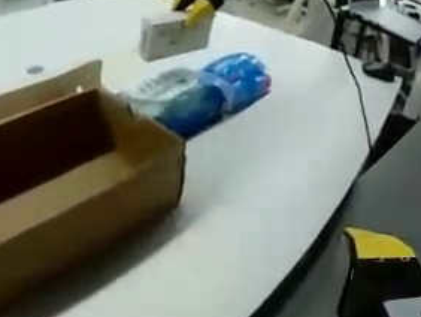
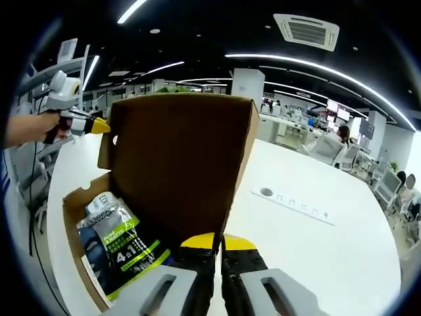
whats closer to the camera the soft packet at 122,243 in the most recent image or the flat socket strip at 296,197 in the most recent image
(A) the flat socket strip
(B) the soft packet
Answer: B
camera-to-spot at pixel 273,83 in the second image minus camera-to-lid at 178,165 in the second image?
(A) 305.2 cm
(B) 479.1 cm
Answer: B
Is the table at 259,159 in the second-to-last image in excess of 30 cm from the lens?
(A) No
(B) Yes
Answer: B
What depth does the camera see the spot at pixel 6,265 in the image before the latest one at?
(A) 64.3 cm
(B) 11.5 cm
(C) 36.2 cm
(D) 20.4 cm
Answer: D
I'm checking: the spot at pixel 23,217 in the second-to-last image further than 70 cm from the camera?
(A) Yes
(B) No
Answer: B
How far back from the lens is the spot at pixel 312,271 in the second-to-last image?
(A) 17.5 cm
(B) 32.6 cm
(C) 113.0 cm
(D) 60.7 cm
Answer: B
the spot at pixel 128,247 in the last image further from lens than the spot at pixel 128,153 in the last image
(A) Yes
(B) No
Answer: B
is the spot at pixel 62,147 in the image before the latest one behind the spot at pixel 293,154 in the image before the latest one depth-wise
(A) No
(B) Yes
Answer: A
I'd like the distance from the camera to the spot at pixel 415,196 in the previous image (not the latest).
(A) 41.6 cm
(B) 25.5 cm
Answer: B
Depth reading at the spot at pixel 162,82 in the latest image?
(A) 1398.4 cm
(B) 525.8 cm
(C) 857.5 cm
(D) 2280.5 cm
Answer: B
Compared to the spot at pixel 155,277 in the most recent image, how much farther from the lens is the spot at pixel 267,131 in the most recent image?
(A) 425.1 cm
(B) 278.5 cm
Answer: B
